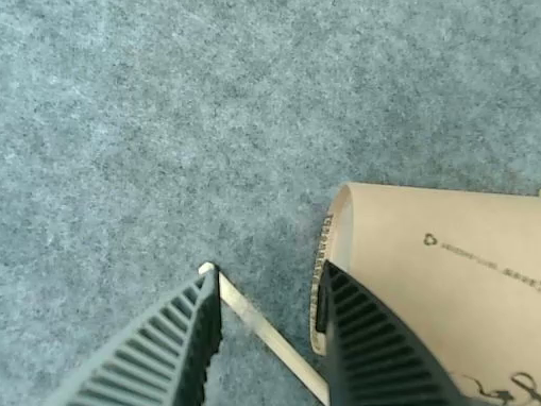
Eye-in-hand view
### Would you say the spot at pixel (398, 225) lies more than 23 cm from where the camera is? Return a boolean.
false

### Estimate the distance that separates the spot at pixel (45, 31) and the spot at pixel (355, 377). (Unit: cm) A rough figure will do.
~15 cm

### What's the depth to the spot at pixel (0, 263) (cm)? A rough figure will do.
~15 cm

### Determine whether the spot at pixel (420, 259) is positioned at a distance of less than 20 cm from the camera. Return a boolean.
true

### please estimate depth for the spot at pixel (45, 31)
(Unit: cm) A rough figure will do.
~16 cm

